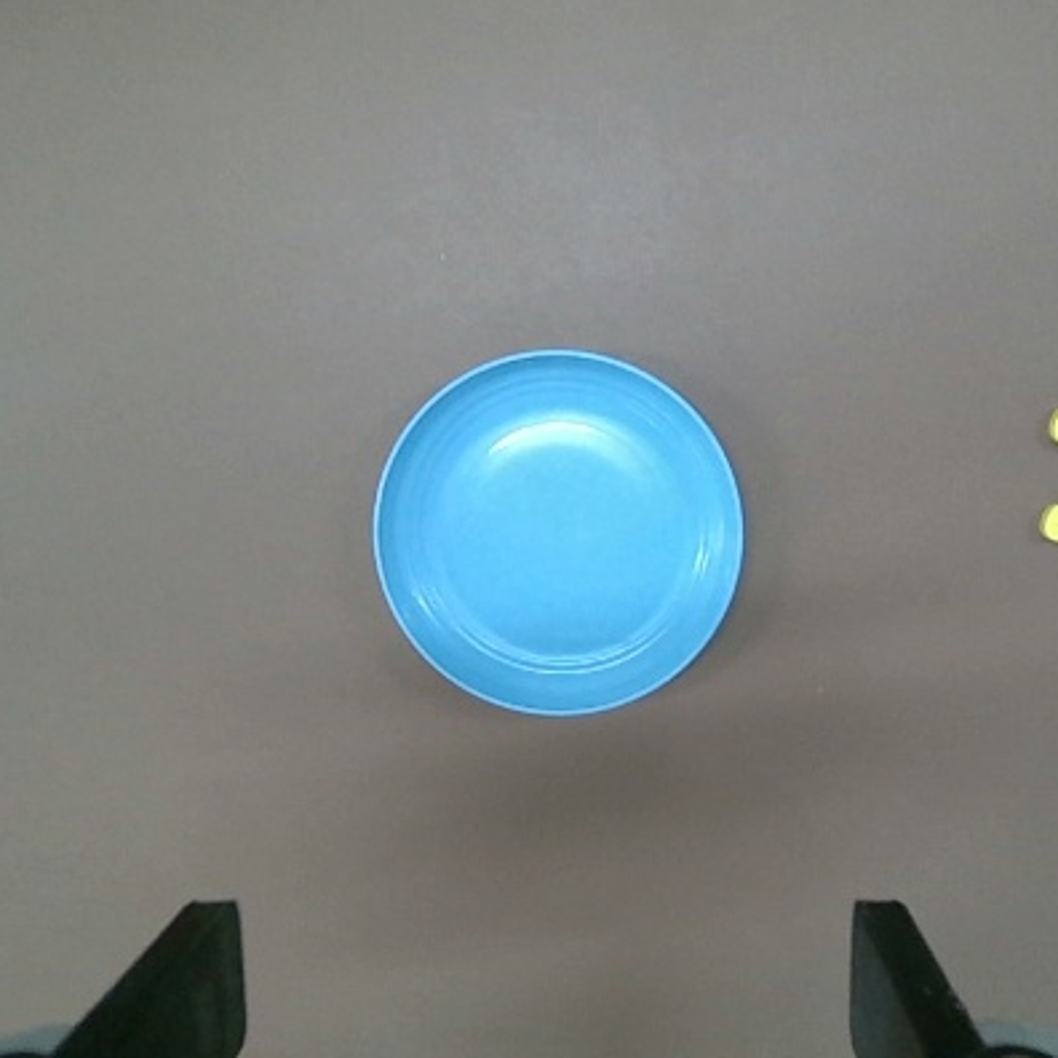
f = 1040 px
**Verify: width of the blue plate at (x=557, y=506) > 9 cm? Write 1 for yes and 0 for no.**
1

